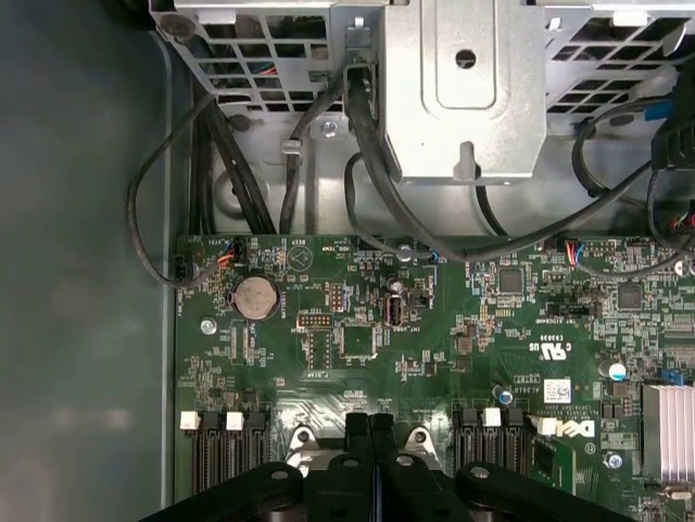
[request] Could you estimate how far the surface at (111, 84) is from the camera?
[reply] 156 mm, roughly.
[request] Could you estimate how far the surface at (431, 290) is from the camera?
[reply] 208 mm, roughly.
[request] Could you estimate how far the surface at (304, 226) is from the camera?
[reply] 224 mm, roughly.
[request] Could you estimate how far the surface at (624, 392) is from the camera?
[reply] 202 mm, roughly.
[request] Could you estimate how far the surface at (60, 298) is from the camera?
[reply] 127 mm, roughly.
